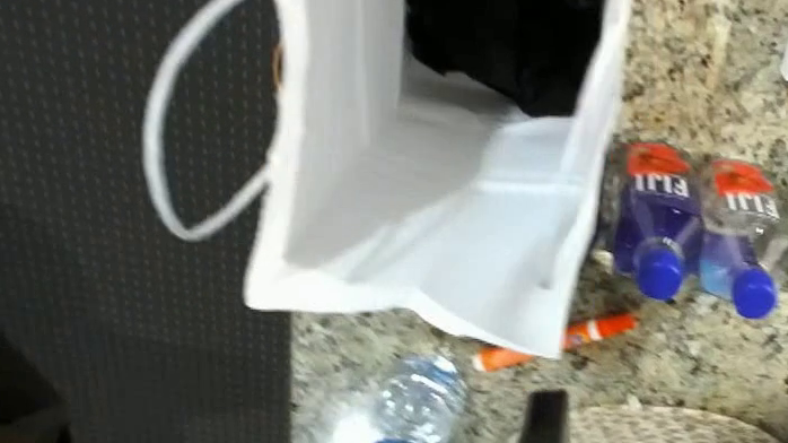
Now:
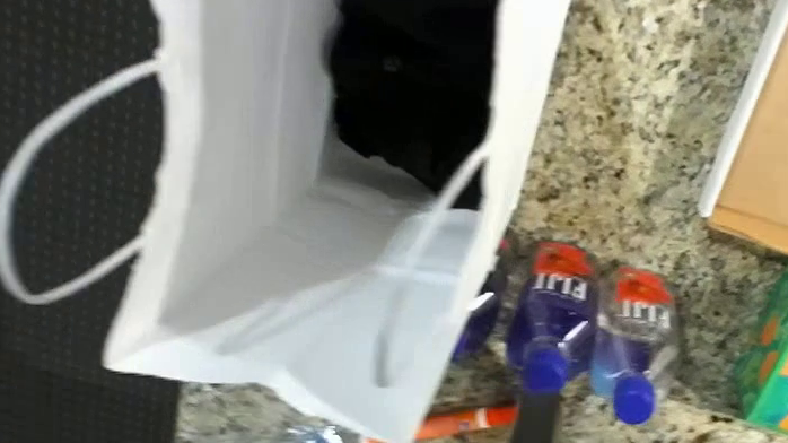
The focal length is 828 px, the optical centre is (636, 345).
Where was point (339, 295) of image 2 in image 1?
[448, 215]
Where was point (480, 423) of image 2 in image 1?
[592, 335]
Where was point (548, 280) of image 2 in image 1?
[647, 181]
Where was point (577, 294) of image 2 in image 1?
[680, 191]
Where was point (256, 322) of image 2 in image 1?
[378, 249]
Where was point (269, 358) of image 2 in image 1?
[399, 282]
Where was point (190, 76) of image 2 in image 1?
out of view
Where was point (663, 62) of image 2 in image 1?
out of view
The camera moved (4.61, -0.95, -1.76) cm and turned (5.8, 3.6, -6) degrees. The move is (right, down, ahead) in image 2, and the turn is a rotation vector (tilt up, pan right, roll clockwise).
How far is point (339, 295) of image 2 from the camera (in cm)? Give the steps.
In image 1: (448, 215)
Lens distortion: small
Corrected for the turn = (448, 215) rotated by (-5.8, -3.6, 6) degrees = (405, 277)
Disparity in x = 405 - 339 = 66 px
Pixels from centre = 405 - 636 = -231 px
Depth = (focal length * move right - pixels from centre * move ahead) / disparity = (828 * 4.61 - (-231) * (-1.76)) / 66 = (3817.08 - 406.56) / 66 = 3410.52 / 66 = 51.7 cm
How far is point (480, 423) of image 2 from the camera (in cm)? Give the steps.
In image 1: (592, 335)
Lens distortion: small
Corrected for the turn = (592, 335) rotated by (-5.8, -3.6, 6) degrees = (536, 412)
Disparity in x = 536 - 480 = 56 px
Pixels from centre = 536 - 636 = -100 px
Depth = (focal length * move right - pixels from centre * move ahead) / disparity = (828 * 4.61 - (-100) * (-1.76)) / 56 = (3817.08 - 176) / 56 = 3641.08 / 56 = 65.0 cm
